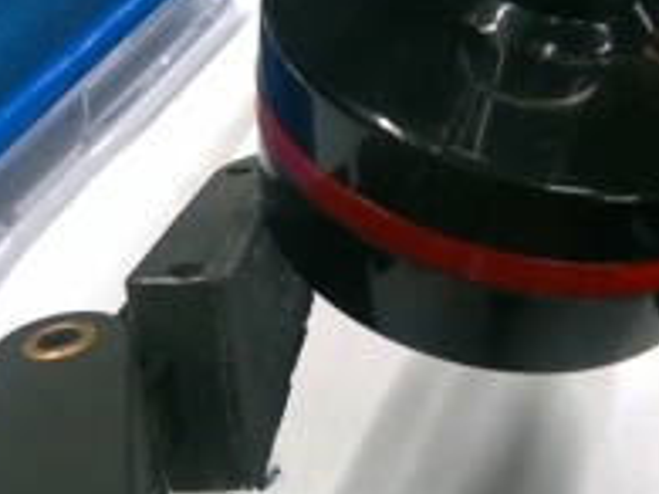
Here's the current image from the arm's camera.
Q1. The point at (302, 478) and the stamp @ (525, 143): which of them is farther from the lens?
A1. The point at (302, 478)

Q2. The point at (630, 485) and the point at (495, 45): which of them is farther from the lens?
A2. The point at (630, 485)

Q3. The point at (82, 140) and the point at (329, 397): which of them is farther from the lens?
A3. The point at (82, 140)

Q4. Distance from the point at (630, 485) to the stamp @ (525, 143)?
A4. Approx. 8.7 cm

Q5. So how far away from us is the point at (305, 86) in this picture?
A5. Approx. 5.9 cm

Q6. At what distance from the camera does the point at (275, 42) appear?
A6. Approx. 6.3 cm

